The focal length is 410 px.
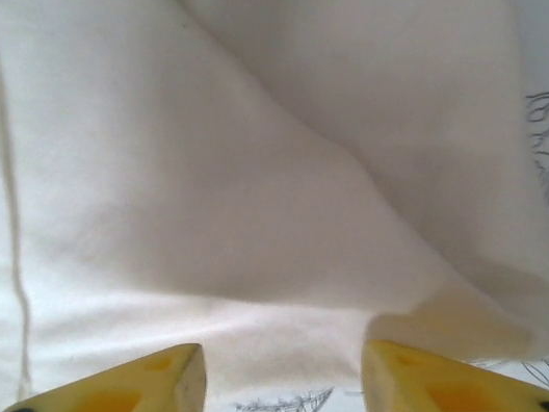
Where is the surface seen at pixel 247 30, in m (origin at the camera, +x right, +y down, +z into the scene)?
(-0.005, -0.034, 0.079)

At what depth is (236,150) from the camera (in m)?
0.091

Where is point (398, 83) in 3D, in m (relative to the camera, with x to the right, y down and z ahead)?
(0.024, -0.023, 0.077)

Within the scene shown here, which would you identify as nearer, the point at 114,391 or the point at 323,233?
the point at 114,391

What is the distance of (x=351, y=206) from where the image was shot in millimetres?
90

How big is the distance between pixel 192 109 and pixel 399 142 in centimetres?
4.5

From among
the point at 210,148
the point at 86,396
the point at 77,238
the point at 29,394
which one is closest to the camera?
the point at 86,396

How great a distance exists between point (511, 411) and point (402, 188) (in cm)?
4.4

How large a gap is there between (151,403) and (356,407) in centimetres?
7.4

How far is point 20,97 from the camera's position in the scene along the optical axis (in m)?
0.098

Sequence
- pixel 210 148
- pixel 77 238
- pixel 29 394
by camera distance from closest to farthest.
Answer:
pixel 210 148
pixel 77 238
pixel 29 394

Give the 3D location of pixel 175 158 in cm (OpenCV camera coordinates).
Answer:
(-2.3, -1.1, 9.6)

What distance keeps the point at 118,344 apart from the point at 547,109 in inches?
5.17

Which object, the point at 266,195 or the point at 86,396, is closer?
the point at 86,396

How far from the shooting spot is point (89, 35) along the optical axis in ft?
0.287

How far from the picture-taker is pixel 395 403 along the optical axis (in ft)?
0.232

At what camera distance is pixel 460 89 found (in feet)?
0.246

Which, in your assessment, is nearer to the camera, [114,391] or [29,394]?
[114,391]

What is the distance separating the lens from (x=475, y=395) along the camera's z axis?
7.0cm

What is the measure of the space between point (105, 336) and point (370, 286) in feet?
0.286

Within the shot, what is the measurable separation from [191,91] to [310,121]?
1.04 inches

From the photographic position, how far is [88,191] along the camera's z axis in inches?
4.18

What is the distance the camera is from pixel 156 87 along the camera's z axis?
0.089 m
